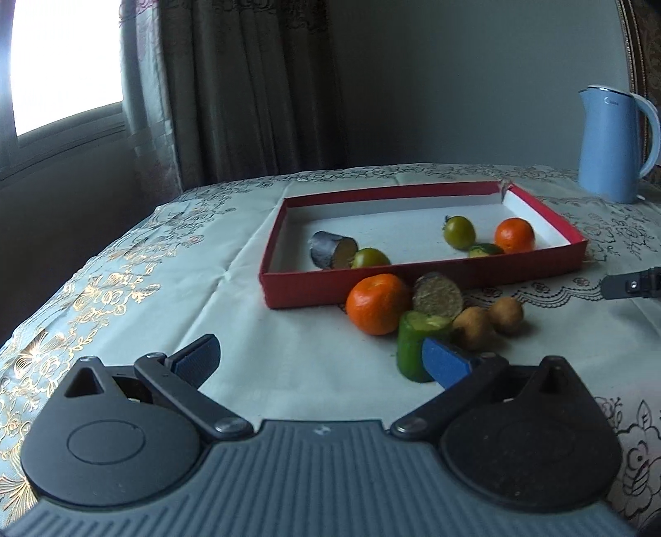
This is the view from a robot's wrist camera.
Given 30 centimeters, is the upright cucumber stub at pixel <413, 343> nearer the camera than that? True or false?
true
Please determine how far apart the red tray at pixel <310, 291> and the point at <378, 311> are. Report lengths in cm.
6.3
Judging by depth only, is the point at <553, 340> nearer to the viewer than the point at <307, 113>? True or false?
true
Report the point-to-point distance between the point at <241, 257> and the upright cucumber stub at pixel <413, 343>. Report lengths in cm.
23.2
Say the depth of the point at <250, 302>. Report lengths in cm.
26.4
